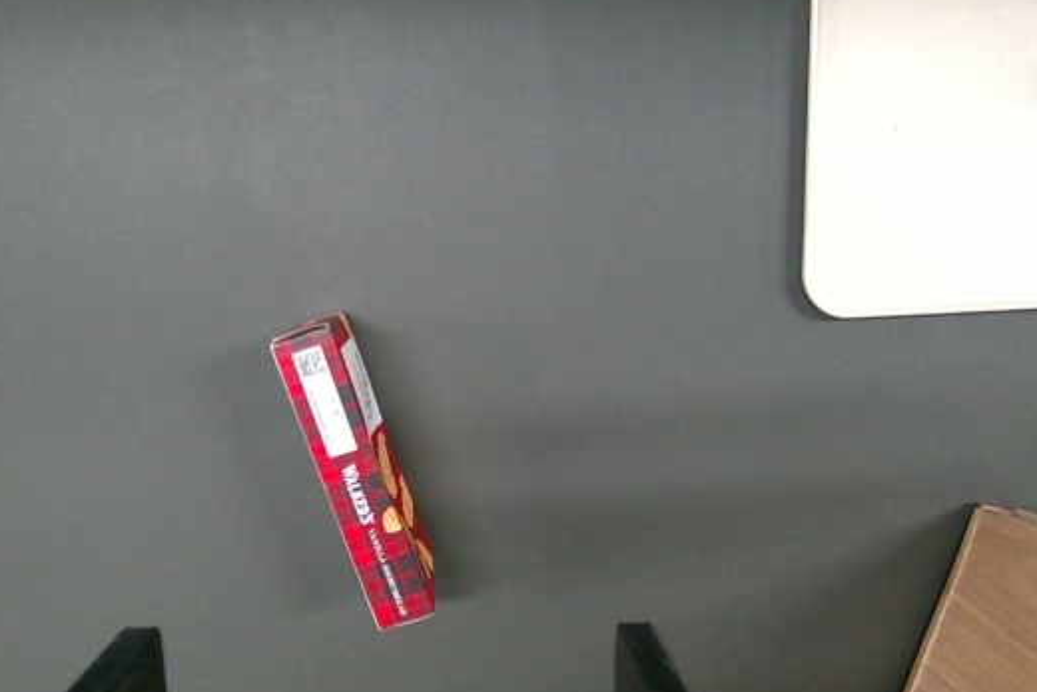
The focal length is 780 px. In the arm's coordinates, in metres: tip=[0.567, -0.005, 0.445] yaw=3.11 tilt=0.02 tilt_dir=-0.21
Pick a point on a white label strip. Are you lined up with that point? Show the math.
White label strip: at (312, 369)
Going straight down, the gripper lands at: (431, 356)
Error right in the image ≈ -0.074 m
Error up in the image ≈ 0.005 m
Image right, in the arm's axes = (cos(yaw), sin(yaw)) = (cos(3.11), sin(3.11)) = (-1.000, 0.032)
Image up, in the arm's axes = (-sin(yaw), cos(yaw)) = (-0.032, -1.000)
Move = error right · image right + error up · image up = -0.074 · (-1.000, 0.032) + 0.005 · (-0.032, -1.000) = (0.074, -0.007) m
New position = tip + move = (0.567, -0.005) + (0.074, -0.007) = (0.641, -0.012) m
Length of the move = √(0.074² + (-0.007)²) = 0.074 m
Lined up (within 0.02 m)? 0.074 ≥ 0.02, so no
